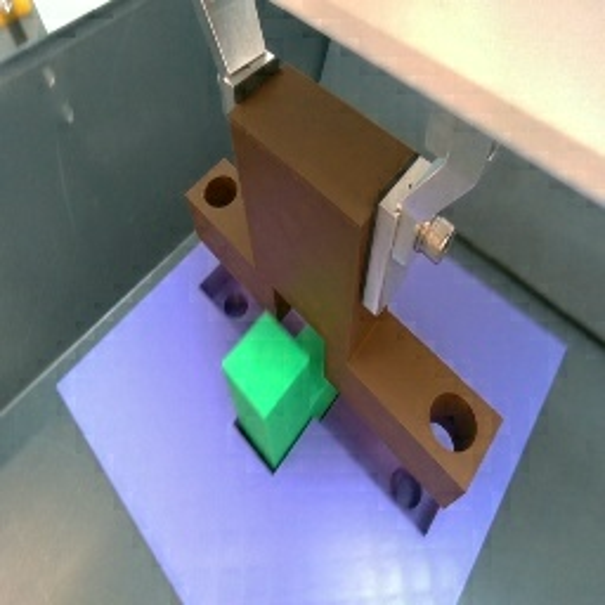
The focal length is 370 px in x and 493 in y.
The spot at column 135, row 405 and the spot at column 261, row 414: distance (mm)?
102 mm
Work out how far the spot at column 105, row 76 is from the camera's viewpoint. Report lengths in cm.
26.7 cm
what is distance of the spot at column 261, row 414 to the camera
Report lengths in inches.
6.4 in
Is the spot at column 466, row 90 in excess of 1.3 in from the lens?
Yes
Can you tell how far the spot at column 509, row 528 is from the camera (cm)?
23.6 cm
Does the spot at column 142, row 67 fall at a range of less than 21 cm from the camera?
No
